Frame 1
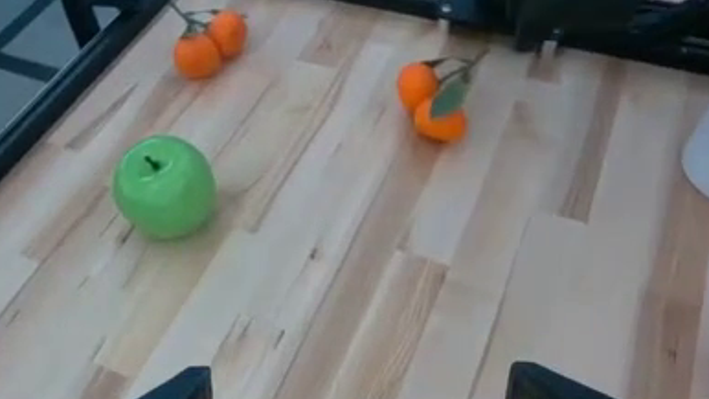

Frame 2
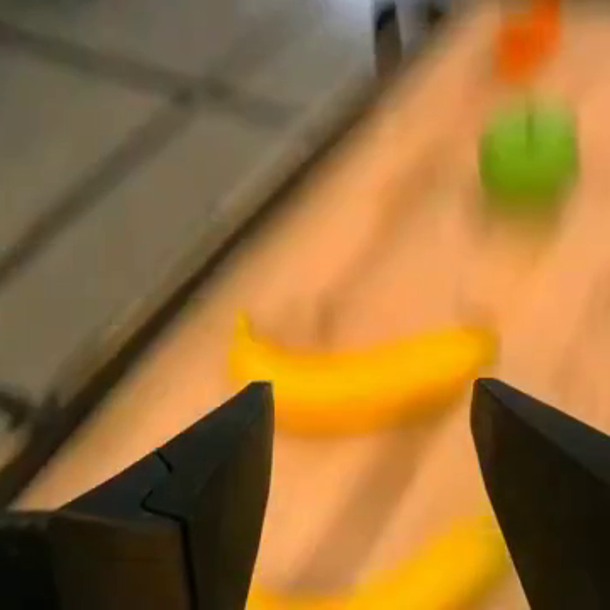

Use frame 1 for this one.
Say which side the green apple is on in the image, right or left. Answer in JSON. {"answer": "left"}
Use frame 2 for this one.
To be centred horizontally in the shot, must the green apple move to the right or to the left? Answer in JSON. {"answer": "left"}
